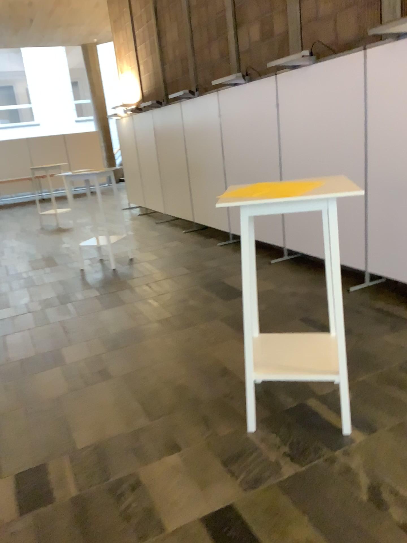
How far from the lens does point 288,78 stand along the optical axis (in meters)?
4.38

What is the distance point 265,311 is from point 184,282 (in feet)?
3.96

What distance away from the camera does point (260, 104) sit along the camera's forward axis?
4.88 meters

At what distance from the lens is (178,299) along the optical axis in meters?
4.27

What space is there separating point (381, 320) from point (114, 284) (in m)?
2.74

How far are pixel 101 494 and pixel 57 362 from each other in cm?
144

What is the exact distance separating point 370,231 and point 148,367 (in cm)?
221

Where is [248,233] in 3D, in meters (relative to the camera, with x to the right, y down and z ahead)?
(0.23, -0.20, 2.44)

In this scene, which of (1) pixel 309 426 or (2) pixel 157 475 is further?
(1) pixel 309 426

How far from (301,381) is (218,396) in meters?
0.48

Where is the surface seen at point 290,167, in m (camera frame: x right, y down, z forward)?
(0.88, -1.04, 4.61)

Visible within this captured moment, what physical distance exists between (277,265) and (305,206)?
120 inches

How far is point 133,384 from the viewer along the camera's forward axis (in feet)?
9.39

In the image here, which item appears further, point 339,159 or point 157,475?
point 339,159

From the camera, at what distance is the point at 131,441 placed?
2.32 meters

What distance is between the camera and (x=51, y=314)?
4.24 meters

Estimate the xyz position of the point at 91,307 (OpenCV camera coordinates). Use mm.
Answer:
(-1072, 357, 4293)

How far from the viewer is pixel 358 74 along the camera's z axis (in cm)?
357

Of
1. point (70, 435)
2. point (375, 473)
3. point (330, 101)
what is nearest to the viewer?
point (375, 473)

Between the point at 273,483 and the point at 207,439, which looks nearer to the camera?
the point at 273,483

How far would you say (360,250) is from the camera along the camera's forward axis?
161 inches

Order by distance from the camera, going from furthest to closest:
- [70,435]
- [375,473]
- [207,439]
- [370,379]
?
[370,379]
[70,435]
[207,439]
[375,473]

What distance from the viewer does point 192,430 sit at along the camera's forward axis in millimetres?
2355
